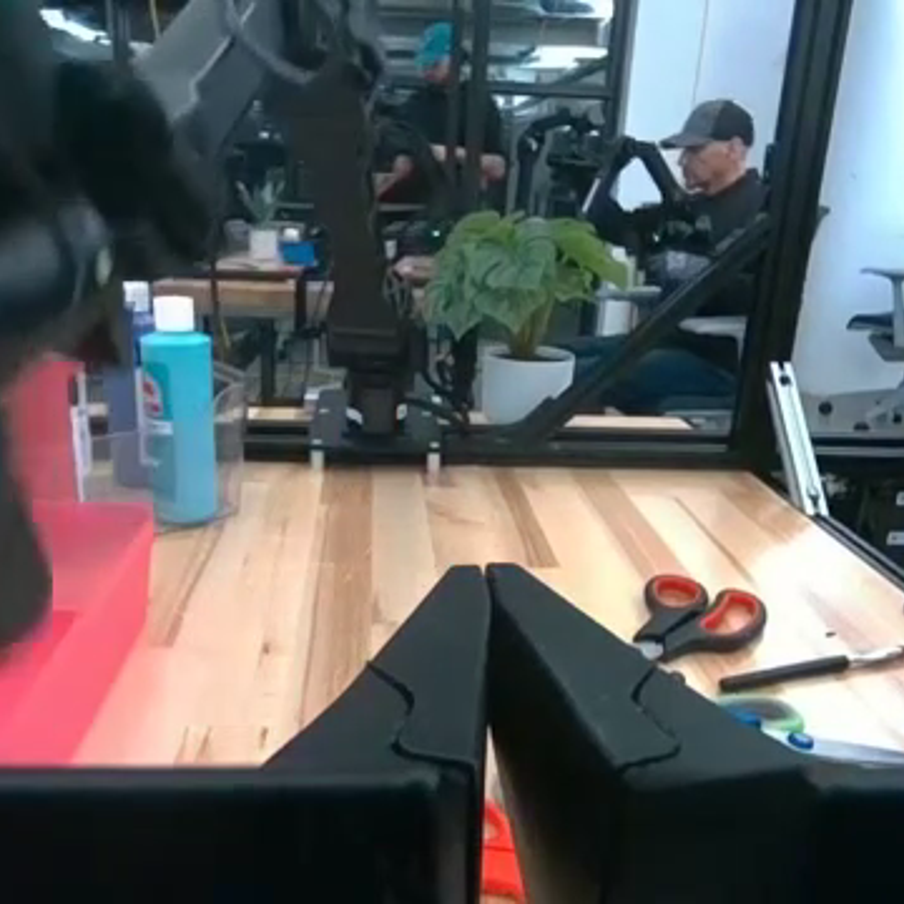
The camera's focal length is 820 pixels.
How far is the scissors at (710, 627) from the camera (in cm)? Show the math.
Actual size ≈ 6.0 cm
Endpoints: (651, 614), (754, 637)
Apparent size = √((754 - 651)² + (637 - 614)²) = 106 px
Depth = focal length · actual size / apparent size = 820 · 6.0 / 106 = 46.4 cm
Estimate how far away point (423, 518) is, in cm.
65.3
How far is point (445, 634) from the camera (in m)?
0.083
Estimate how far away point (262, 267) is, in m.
2.262
